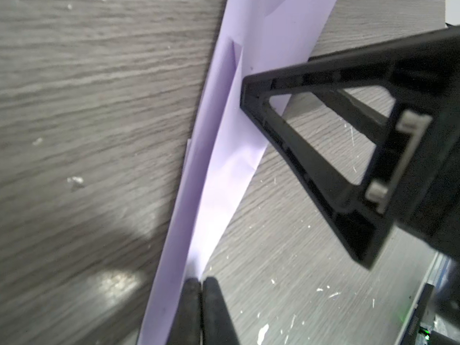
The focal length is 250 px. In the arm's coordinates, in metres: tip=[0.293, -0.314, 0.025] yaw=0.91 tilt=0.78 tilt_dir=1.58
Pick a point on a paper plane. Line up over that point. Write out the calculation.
Paper plane: at (223, 170)
Where the gripper would land: (180, 283)
Gap right in the image ≈ 0.022 m
Gap up in the image ≈ 0.043 m
Image right, in the arm's axes = (cos(yaw), sin(yaw)) = (cos(0.91), sin(0.91)) = (0.614, 0.790)
Image up, in the arm's axes = (-sin(yaw), cos(yaw)) = (-0.790, 0.614)
Move = gap right * image right + gap up * image up = 0.022 * (0.614, 0.790) + 0.043 * (-0.790, 0.614) = (-0.020, 0.044) m
Goal = tip + move = (0.293, -0.314) + (-0.020, 0.044) = (0.273, -0.270) m
Distance to move = sqrt((-0.020)^2 + 0.044^2) = 0.048 m
Lined up to begin with (within 0.02 m)? 0.048 >= 0.02, so no
